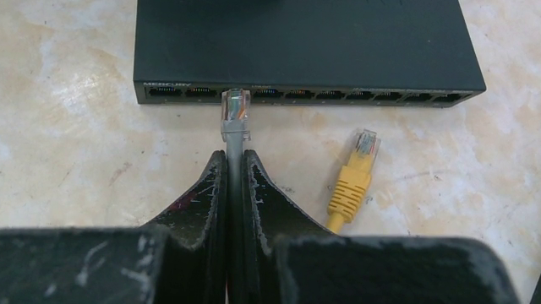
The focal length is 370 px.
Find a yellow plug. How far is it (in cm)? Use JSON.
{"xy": [356, 173], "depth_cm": 15.7}
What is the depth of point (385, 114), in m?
0.18
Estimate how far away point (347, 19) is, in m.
0.17
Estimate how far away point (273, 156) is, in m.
0.17
